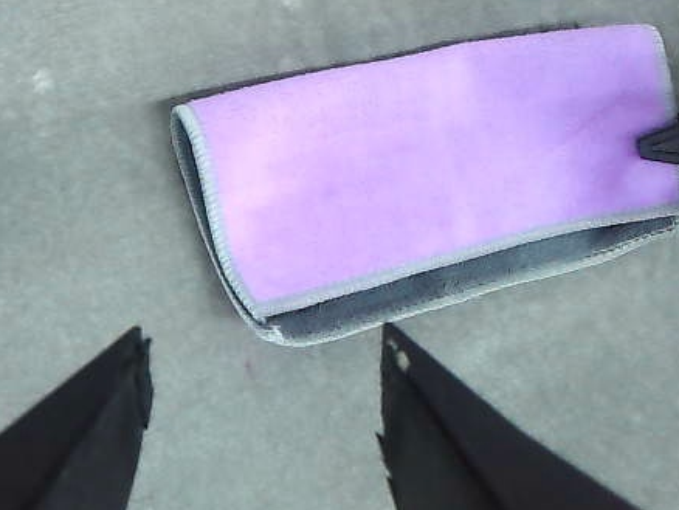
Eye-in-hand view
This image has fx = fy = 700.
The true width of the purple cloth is 9.8 cm.
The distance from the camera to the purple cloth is 33.0 cm.
